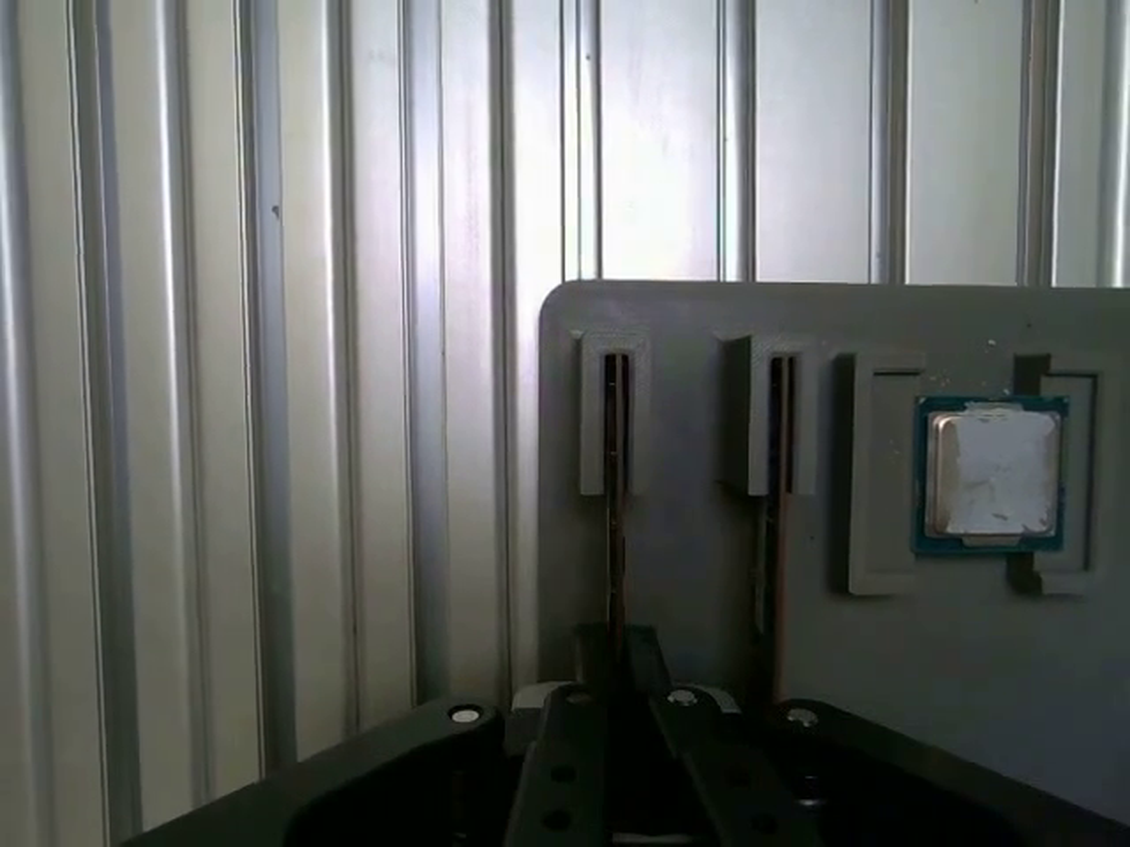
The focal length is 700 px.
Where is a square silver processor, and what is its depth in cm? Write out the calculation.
Location: (994, 454)
Opposite edges: (990, 545), (996, 402)
Size in pixels = √((996 − 990)² + (545 − 402)²) = 143 px
True size ≈ 3.3 cm
Depth = focal length × true size ÷ size in pixels = 700 × 3.3 ÷ 143 = 16.2 cm
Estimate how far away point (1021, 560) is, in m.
0.17
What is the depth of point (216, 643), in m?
0.18
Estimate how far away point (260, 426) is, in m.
0.17
